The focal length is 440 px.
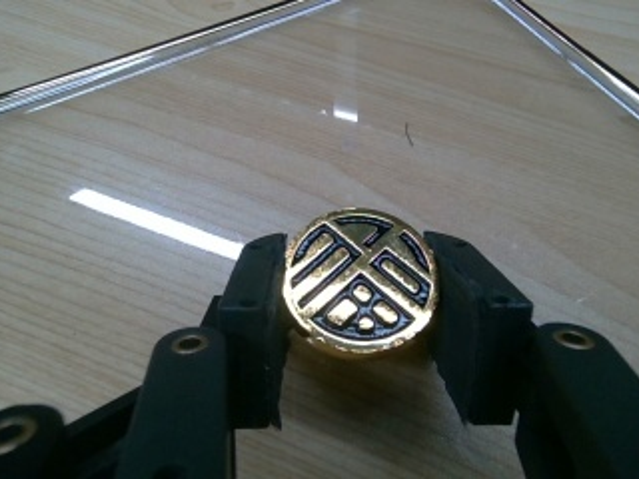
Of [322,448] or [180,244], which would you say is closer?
[322,448]

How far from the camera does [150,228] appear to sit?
128 millimetres

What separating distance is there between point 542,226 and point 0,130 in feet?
0.587

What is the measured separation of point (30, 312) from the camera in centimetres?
11.6

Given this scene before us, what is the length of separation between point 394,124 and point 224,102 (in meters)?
0.060

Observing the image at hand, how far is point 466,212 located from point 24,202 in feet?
0.444

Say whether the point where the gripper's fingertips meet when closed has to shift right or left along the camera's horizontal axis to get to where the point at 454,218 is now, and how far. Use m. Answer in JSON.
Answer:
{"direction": "right", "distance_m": 0.032}

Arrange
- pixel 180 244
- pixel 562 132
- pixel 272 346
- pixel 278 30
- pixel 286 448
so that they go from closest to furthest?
pixel 272 346 < pixel 286 448 < pixel 180 244 < pixel 562 132 < pixel 278 30

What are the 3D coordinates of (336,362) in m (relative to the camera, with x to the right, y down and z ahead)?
(0.004, 0.031, 0.110)

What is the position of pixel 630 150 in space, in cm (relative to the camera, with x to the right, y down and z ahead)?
(10.3, -3.0, 14.4)

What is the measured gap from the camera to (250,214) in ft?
0.430

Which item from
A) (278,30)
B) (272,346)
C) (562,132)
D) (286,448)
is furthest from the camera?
(278,30)

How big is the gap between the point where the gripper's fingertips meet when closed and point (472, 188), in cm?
5.1

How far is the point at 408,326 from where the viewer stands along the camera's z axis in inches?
3.26

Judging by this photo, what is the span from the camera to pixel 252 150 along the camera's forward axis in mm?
143

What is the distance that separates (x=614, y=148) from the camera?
0.144m

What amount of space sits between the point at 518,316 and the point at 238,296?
47 millimetres

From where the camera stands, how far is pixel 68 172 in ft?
0.452

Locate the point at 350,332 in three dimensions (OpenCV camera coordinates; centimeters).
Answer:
(0.6, 1.8, 8.3)

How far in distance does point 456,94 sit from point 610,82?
5.8cm

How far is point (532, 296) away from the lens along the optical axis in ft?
0.391

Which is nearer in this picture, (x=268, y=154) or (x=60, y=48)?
(x=268, y=154)

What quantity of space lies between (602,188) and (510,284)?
8.5cm

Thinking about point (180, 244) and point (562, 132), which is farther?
point (562, 132)

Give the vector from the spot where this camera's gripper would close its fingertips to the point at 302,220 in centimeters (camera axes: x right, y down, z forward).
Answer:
(-1.3, -1.2, 1.8)

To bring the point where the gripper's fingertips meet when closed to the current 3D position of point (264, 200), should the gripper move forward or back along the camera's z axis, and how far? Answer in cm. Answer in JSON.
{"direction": "forward", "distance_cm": 2.1}

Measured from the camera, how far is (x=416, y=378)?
0.108 m
